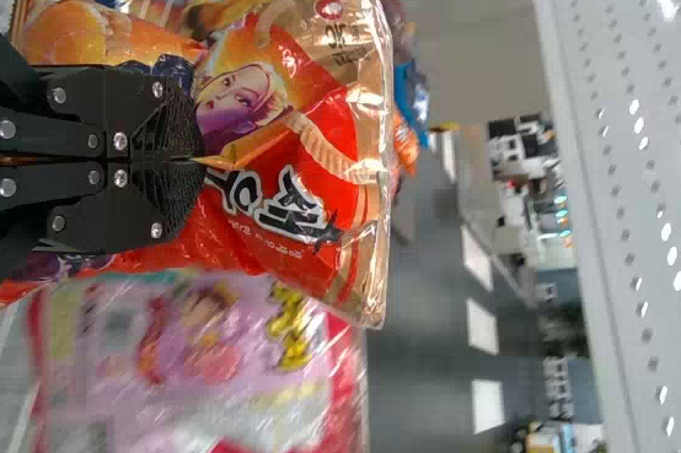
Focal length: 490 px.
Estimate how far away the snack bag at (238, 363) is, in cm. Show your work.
Real size ≈ 20.6 cm
Opposite edges: (35, 363), (362, 363)
Size in pixels = 362 - 35 = 327 px
Depth = focal length × real size / size in pixels = 490 × 20.6 / 327 = 30.9 cm
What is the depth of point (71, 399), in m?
0.28
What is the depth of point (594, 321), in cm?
30.7
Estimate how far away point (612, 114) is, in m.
0.36
